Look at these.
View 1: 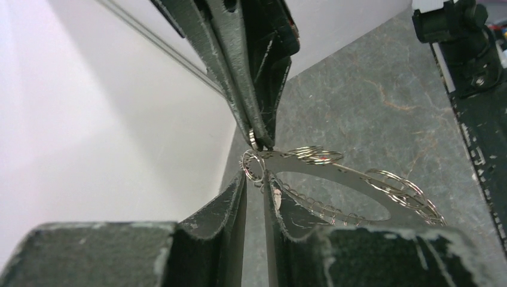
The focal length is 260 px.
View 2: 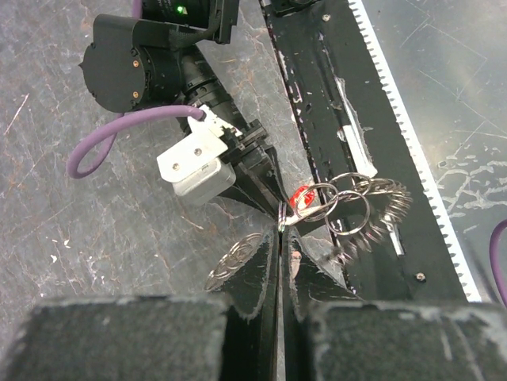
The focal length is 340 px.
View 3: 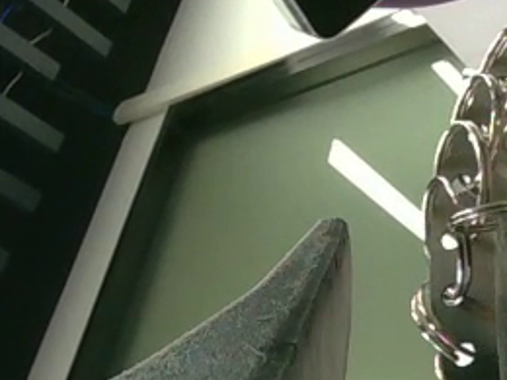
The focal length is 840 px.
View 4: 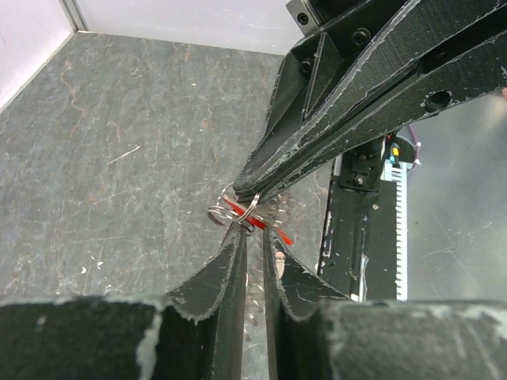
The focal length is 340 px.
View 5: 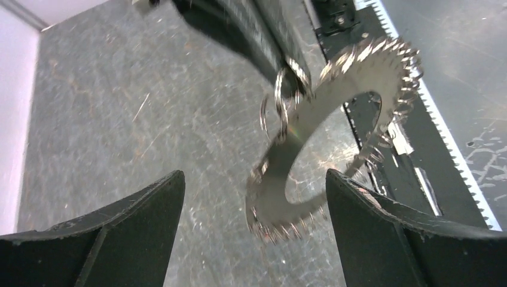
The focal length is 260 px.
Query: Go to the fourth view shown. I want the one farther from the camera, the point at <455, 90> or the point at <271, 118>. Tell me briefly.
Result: The point at <271, 118> is the more distant one.
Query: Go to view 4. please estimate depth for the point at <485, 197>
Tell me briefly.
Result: It's roughly 58.3 cm from the lens.
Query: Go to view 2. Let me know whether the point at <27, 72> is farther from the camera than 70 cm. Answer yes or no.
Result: No.
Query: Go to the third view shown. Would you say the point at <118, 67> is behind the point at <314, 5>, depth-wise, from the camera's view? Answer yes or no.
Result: Yes.
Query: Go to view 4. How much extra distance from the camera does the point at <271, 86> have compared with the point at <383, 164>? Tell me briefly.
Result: Estimated 14.1 cm.
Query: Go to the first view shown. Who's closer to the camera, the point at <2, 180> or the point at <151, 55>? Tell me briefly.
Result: The point at <2, 180>, I think.
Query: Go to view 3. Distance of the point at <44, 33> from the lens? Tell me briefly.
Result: 200.4 cm, roughly.
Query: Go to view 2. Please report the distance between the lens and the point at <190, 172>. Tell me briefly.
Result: I'd say 24.5 cm.
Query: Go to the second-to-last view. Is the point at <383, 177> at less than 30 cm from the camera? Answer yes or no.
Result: No.
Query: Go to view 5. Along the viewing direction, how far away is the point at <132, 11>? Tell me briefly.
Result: Roughly 66.2 cm.
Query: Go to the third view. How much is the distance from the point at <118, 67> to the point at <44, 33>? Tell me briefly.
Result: About 18.8 cm apart.
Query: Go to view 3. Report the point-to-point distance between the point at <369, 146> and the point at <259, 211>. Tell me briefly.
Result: The distance is about 25.9 cm.
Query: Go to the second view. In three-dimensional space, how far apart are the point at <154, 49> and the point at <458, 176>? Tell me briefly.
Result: Roughly 33.8 cm in a straight line.
